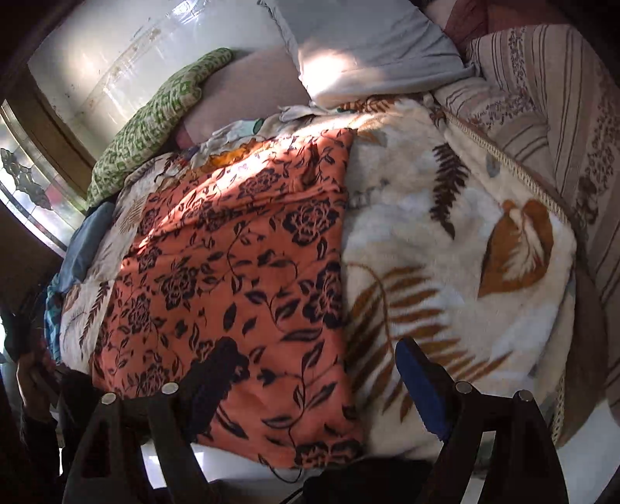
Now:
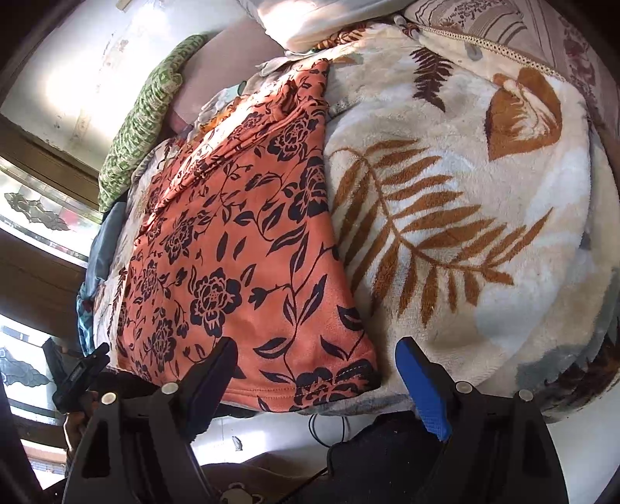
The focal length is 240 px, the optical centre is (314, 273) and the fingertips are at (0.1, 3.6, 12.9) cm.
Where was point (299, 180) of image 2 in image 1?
[316, 279]
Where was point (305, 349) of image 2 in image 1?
[309, 428]
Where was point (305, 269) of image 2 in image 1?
[317, 370]
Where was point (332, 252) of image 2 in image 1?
[343, 365]
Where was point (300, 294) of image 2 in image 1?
[310, 388]
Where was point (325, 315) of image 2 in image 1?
[331, 408]
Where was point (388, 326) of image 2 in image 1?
[374, 417]
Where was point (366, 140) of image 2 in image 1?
[385, 265]
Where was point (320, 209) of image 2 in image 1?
[336, 324]
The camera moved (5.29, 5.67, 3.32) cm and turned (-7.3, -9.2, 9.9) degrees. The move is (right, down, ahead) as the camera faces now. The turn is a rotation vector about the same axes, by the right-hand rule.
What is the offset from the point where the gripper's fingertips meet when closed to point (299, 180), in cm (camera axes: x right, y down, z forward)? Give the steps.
In image 1: (316, 279)
Lens distortion: too large to triangulate
Estimated depth ≈ 20.8 cm
Right of the camera ≈ -1.4 cm
Down from the camera ≈ -8.5 cm
From the fingertips = (right, down, depth) - fingertips = (-1.4, -8.5, 20.8) - (0.1, 3.6, 12.9) = (-1.5, -12.1, 7.9) cm
Between the fingers? no
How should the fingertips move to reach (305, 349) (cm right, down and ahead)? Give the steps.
In image 1: (309, 428)
Lens distortion: large, but it has little effect on this depth
Without the rotation = (309, 428) rotated by (7.3, 9.2, -9.9) degrees = (370, 386)
Parallax in x = 370 - 305 = 65 px
Pixels from centre = 370 - 314 = 56 px
Depth = (focal length * move right - pixels from centre * move ahead) / parallax = (240 * 5.29 - 56 * 3.32) / 65 = (1269.6 - 185.92) / 65 = 1083.68 / 65 = 16.7 cm
Right of the camera ≈ -0.7 cm
Down from the camera ≈ 5.5 cm
From the fingertips = (right, down, depth) - fingertips = (-0.7, 5.5, 16.7) - (0.1, 3.6, 12.9) = (-0.8, 1.9, 3.8) cm
Between the fingers? no
